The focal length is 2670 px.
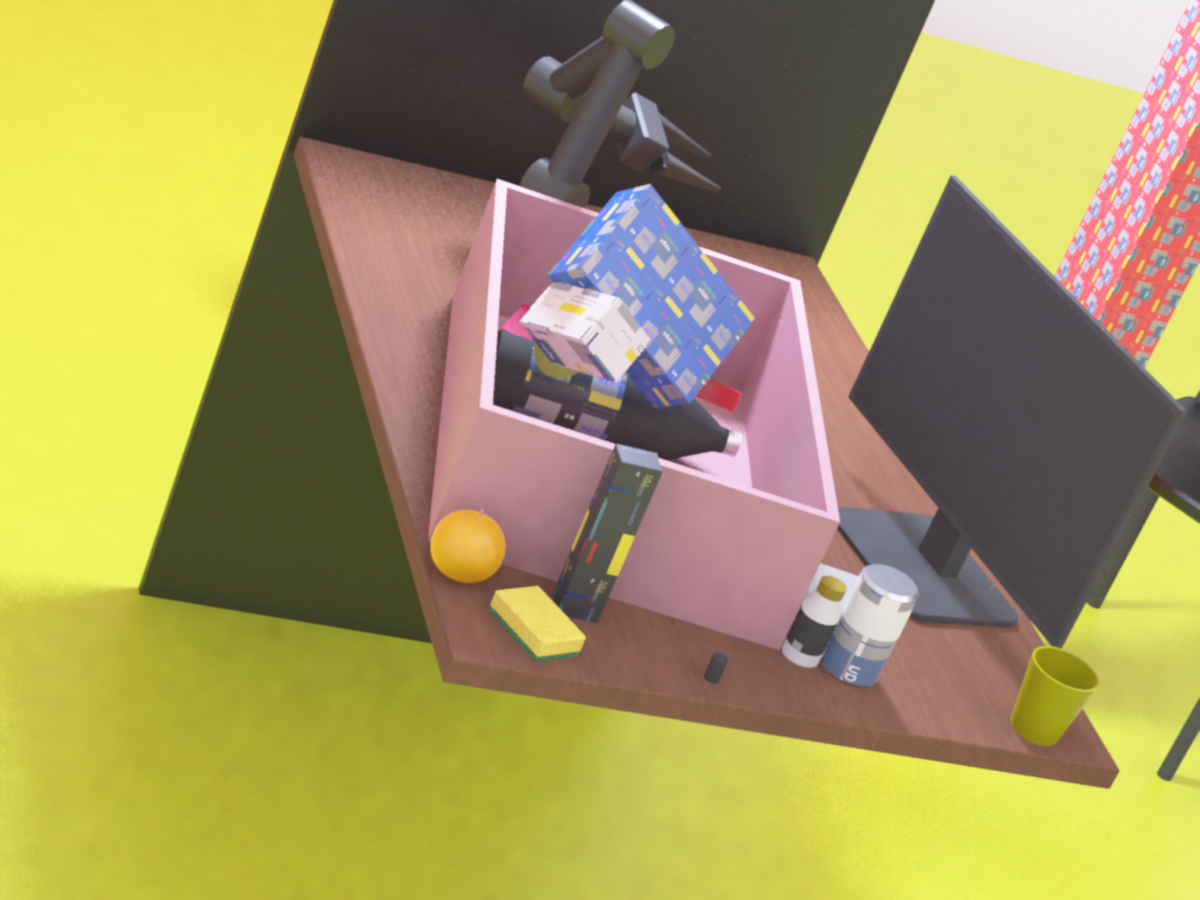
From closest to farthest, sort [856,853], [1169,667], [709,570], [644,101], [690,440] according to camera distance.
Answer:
[709,570] < [690,440] < [644,101] < [856,853] < [1169,667]

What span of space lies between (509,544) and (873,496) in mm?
638

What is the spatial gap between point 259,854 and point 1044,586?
1.166 meters

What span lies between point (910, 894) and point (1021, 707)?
115.4 centimetres

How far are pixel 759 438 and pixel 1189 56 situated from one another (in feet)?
4.188

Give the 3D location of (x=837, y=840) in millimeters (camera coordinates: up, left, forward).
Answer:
(-592, -360, 4047)

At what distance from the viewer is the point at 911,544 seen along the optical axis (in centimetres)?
318.9

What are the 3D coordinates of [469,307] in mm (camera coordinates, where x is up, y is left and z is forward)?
(167, 153, 3124)

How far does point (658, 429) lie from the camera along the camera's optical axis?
310.4 cm

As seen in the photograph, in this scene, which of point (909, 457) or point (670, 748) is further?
point (670, 748)

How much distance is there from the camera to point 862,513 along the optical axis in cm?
321.3

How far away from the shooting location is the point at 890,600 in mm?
2817

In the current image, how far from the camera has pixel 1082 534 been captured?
2915 mm

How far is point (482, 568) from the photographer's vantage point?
2.738 m

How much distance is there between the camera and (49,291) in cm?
463.5

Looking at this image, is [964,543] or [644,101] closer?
[964,543]

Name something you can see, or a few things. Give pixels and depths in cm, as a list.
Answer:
- monitor (1003,429): 304.8 cm
- box (607,532): 273.8 cm

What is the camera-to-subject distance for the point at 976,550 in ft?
10.080
